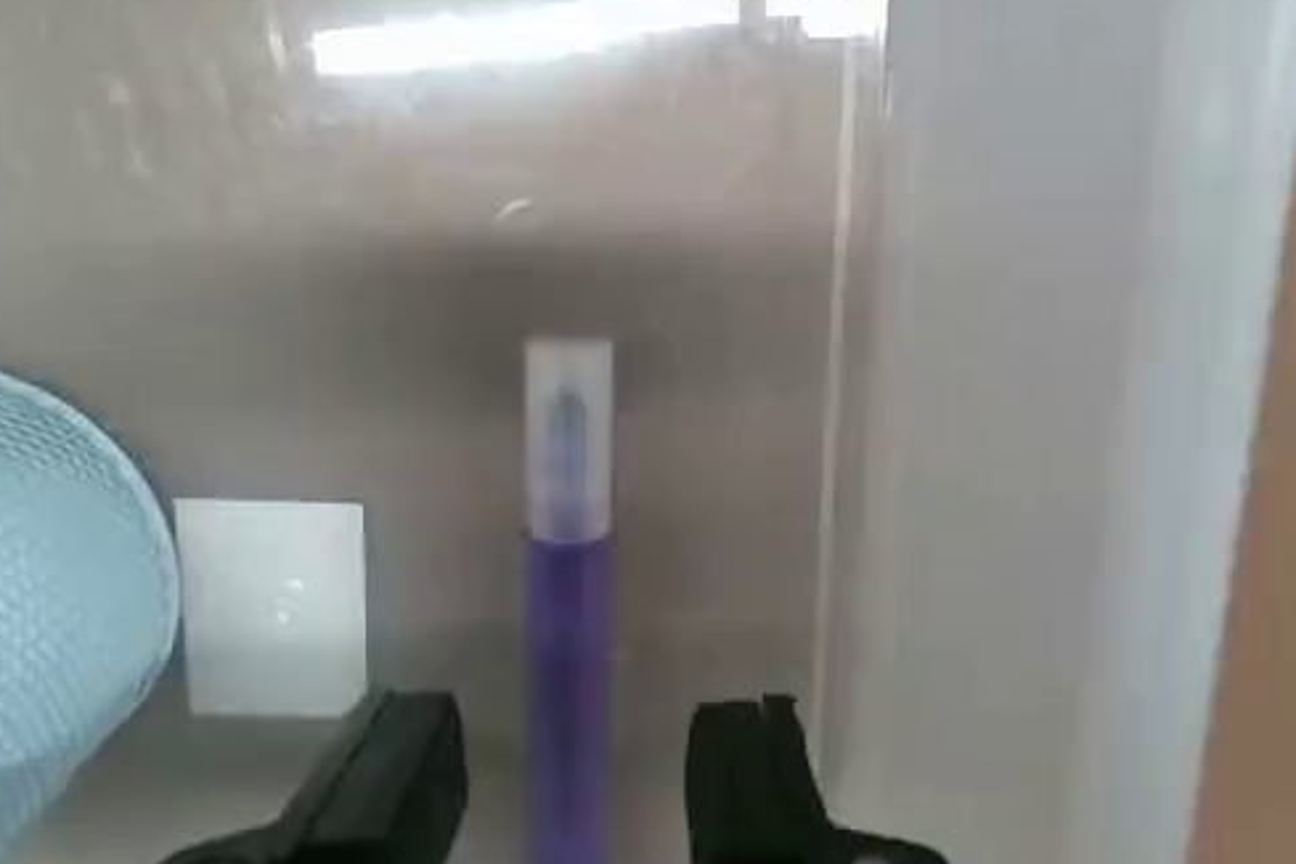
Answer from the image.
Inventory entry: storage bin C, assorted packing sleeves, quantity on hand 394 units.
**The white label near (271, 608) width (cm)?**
about 3.5 centimeters

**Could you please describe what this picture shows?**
The picture shows a purple marker with a translucent cap lying on a shiny greyish surface between two black gripper jaws, with a white square piece and a light blue textured object to the left.

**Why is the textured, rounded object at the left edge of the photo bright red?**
The textured, rounded object at the left edge is not red; it is light blue.

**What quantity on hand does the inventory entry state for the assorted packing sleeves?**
394 units

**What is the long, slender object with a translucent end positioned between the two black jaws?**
It appears to be a marker or pen with a translucent cap.

